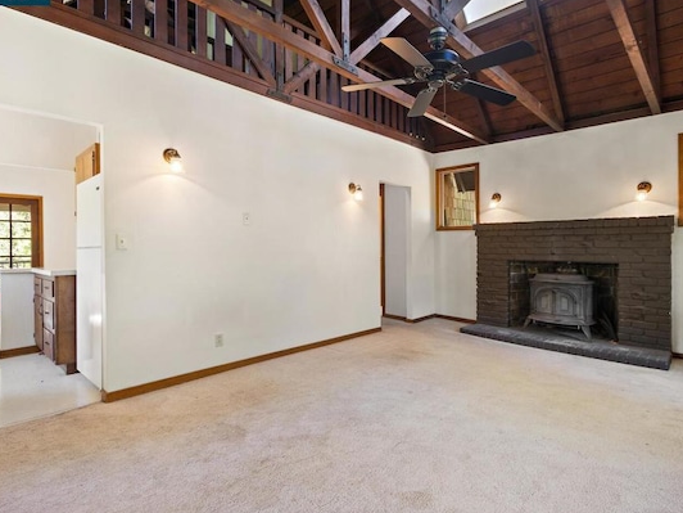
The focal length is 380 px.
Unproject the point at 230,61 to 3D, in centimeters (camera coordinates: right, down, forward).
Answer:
(-111, -195, 385)

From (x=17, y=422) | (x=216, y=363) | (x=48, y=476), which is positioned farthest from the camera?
(x=216, y=363)

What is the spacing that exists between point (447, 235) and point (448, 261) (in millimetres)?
422

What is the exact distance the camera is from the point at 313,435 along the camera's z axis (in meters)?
2.52

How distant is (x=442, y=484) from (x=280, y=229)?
2.89 metres

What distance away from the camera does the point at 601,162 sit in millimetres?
4707

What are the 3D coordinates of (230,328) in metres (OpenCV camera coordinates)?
(-1.08, 0.70, 3.79)

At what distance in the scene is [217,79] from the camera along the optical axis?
3.62 meters

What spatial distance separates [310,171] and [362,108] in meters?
1.35

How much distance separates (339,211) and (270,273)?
1.26m

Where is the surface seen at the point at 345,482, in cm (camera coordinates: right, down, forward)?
(3, 118, 202)

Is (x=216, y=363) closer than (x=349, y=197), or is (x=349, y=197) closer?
(x=216, y=363)

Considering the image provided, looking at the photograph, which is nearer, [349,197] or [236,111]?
[236,111]

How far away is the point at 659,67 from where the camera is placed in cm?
403

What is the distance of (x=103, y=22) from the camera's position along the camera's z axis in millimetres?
2946

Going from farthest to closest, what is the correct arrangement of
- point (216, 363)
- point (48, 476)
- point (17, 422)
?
point (216, 363)
point (17, 422)
point (48, 476)

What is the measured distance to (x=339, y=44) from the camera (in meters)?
3.38

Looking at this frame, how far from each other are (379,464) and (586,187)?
4471 millimetres

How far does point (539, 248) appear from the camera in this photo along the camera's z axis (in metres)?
4.98

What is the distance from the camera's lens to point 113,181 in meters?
3.06

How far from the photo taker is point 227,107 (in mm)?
3693

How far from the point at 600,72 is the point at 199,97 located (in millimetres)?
4485

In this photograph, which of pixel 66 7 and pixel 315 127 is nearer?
pixel 66 7
